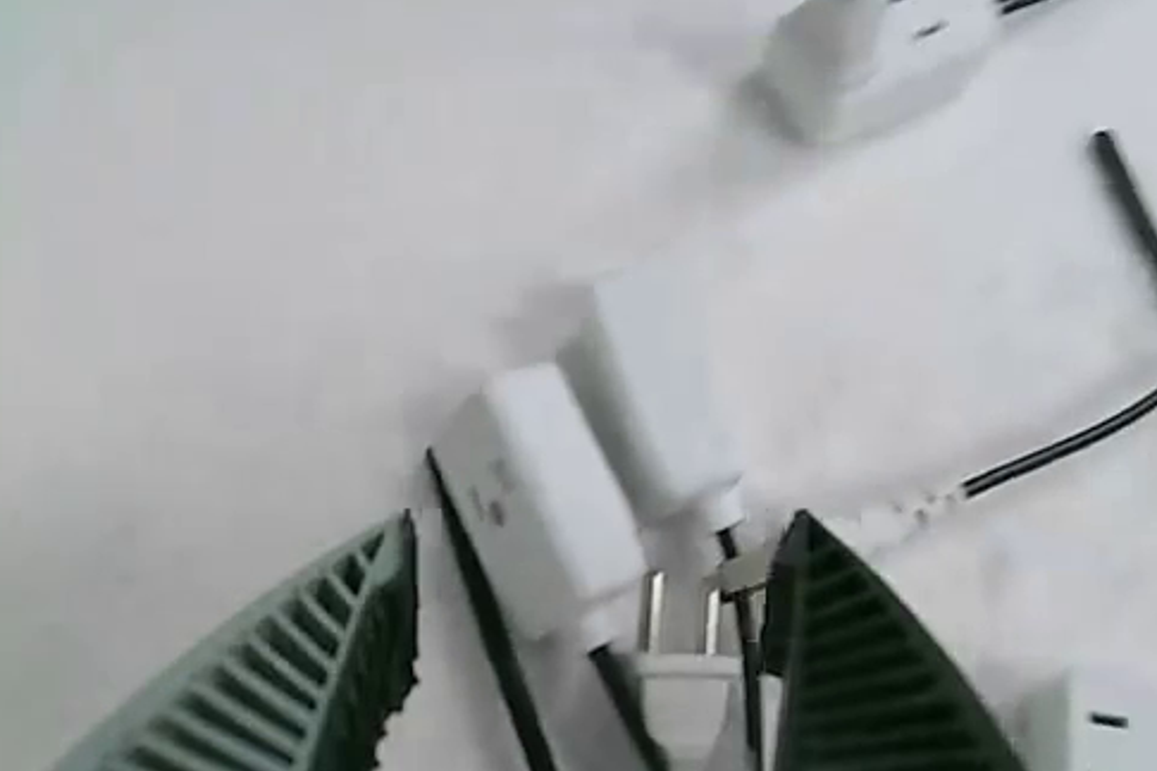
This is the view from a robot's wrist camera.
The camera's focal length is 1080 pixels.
Could the gripper sweep through the whole right half of the photo and hit the white outlet socket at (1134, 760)? yes
Is the right half of the image free of the white outlet socket? no
